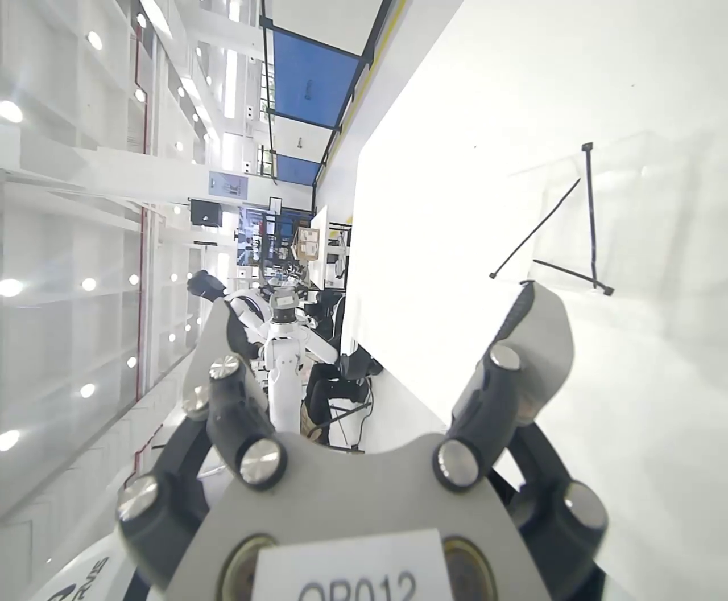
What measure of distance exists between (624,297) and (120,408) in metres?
6.478

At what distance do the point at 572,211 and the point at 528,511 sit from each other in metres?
0.225

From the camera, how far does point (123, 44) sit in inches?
151.70

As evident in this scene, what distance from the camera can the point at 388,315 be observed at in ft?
1.765

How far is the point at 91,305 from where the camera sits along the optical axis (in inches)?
154.84

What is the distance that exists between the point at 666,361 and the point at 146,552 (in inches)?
9.84

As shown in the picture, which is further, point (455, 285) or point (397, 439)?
point (397, 439)

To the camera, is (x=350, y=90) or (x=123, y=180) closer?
(x=350, y=90)

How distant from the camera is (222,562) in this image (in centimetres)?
4.6

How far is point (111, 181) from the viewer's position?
3977mm

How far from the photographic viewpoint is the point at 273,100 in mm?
3249

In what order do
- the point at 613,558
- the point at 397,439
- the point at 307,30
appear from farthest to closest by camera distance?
the point at 307,30, the point at 397,439, the point at 613,558

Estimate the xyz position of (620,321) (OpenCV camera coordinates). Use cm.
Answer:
(17.4, 2.3, 17.7)

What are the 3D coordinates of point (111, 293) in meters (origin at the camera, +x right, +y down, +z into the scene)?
(-4.344, 0.082, 4.276)

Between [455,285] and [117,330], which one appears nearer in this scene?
[455,285]

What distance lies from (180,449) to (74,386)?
18.729ft

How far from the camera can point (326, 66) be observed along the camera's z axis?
104.26 inches

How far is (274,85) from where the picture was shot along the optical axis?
116.25 inches

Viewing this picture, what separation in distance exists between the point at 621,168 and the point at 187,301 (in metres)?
7.011

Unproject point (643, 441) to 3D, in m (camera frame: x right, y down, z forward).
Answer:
(0.174, 0.096, 0.160)

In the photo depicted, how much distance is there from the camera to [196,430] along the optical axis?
78mm

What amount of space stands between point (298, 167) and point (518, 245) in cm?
524.4

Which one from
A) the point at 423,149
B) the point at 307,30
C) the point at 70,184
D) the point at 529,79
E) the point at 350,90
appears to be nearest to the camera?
the point at 529,79
